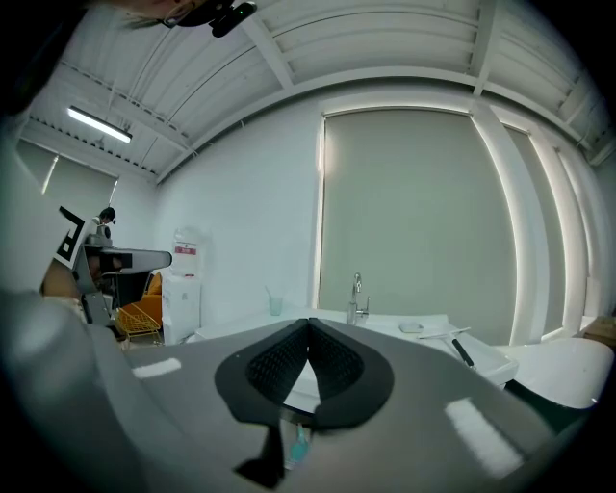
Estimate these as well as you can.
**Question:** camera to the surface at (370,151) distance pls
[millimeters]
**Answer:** about 977 mm

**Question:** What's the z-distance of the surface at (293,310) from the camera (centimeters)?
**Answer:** about 79.7 cm

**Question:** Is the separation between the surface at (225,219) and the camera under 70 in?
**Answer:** yep

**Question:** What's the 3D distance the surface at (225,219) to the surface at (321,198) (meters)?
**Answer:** about 0.851 m

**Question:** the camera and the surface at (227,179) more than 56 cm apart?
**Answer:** yep

